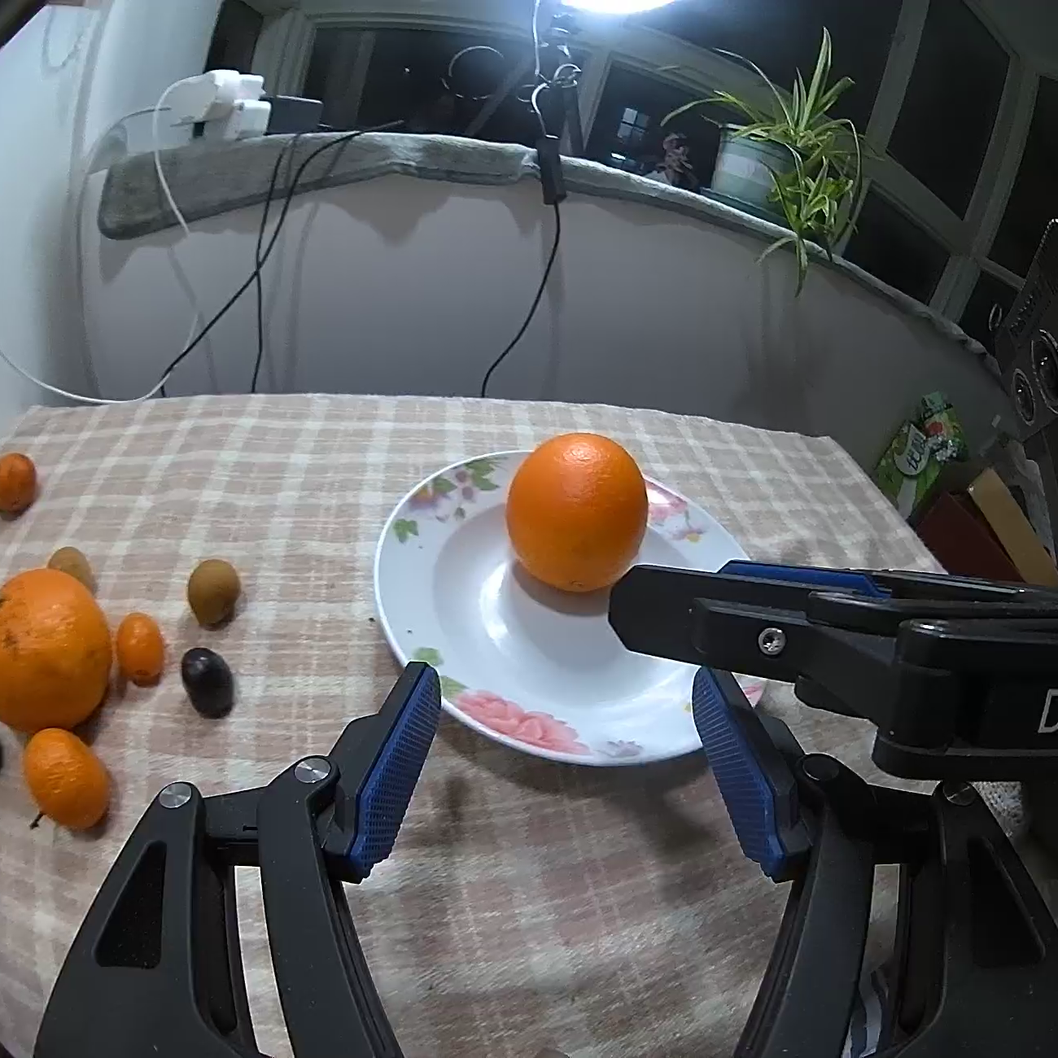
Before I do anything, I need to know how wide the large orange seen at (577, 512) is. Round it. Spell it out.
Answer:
Six centimetres.
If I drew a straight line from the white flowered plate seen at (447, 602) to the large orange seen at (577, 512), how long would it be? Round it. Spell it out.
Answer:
Seven centimetres.
